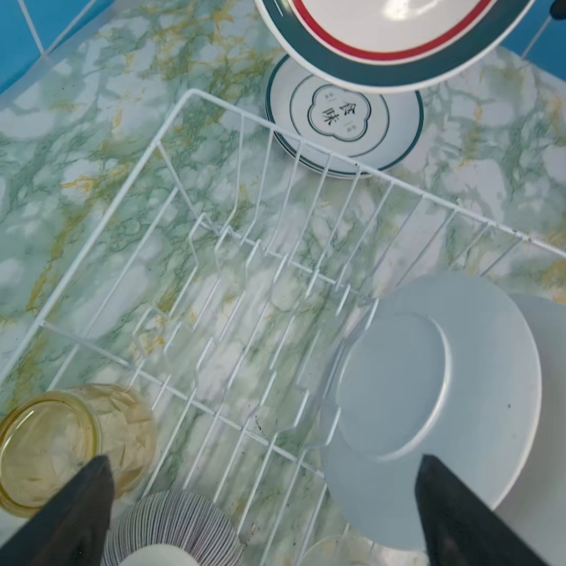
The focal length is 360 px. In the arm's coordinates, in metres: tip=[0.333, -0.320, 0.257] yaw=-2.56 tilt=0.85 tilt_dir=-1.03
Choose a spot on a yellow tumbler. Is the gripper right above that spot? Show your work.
Yellow tumbler: at (69, 447)
Where the gripper would land: (245, 438)
Gap right in the picture ≈ -0.103 m
Gap up in the picture ≈ 0.000 m
Picture right, in the arm's axes = (cos(yaw), sin(yaw)) = (cos(-2.56), sin(-2.56)) = (-0.836, -0.549)
Picture up, in the arm's axes = (-sin(yaw), cos(yaw)) = (0.549, -0.836)
Move = gap right × picture right + gap up × picture up = -0.103 × (-0.836, -0.549) + 0.000 × (0.549, -0.836) = (0.086, 0.057) m
Target = tip + move = (0.333, -0.320) + (0.086, 0.057) = (0.419, -0.263) m
Length of the move = √(0.086² + 0.057²) = 0.103 m
Lined up (within 0.02 m)? 0.103 ≥ 0.02, so no
